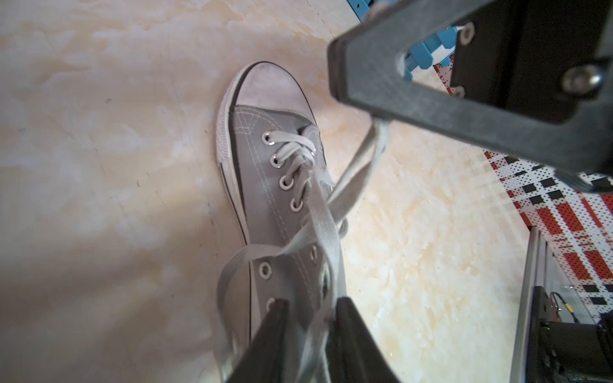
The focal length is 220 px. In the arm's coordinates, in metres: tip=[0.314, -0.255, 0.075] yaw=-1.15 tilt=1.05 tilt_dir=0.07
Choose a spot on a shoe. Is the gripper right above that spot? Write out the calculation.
Shoe: at (290, 210)
Going straight down, the gripper lands at: (310, 310)
Offset right in the image: about -0.004 m
Offset up in the image: about 0.049 m
Image right, in the arm's axes = (cos(yaw), sin(yaw)) = (cos(-1.15), sin(-1.15)) = (0.408, -0.913)
Image up, in the arm's axes = (-sin(yaw), cos(yaw)) = (0.913, 0.408)
Move = offset right * image right + offset up * image up = -0.004 * (0.408, -0.913) + 0.049 * (0.913, 0.408) = (0.043, 0.024) m
New position = tip + move = (0.314, -0.255) + (0.043, 0.024) = (0.357, -0.231) m
Length of the move = sqrt(0.043^2 + 0.024^2) = 0.049 m
Lined up (within 0.02 m)? 0.049 >= 0.02, so no
